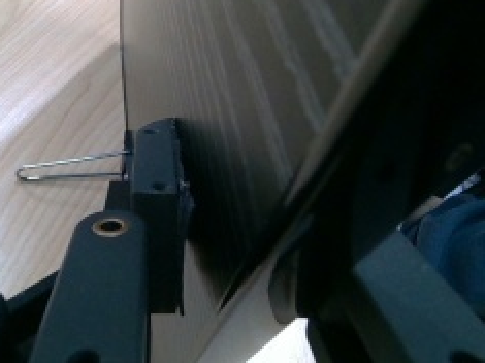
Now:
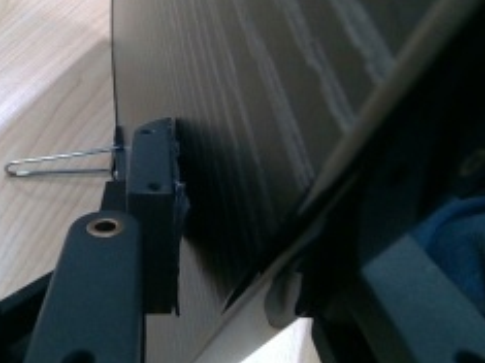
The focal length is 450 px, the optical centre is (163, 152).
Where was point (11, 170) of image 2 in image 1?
[22, 175]
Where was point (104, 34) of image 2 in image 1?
[112, 38]
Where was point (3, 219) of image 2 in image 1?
[14, 224]
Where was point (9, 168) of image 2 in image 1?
[20, 173]
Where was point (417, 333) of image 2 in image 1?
on the gripper
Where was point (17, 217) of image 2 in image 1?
[28, 222]
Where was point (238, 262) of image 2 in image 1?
on the gripper
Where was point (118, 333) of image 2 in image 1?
on the gripper
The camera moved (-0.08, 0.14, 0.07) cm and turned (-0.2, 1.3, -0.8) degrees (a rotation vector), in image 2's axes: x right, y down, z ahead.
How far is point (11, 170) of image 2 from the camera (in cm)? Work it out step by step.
Match in image 1: (22, 175)
Lens distortion: small
Without the rotation = (22, 175) rotated by (0.2, -1.3, 0.8) degrees = (10, 172)
Shift in y = 172 − 170 = 2 px, too small to triangulate
Depth by eye ≈ 28.0 cm
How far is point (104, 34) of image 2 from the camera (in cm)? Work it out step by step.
Match in image 1: (112, 38)
Lens distortion: small
Without the rotation = (112, 38) rotated by (0.2, -1.3, 0.8) degrees = (103, 35)
Shift in x = 103 − 104 = -1 px, too small to triangulate
Depth by eye ≈ 39.2 cm
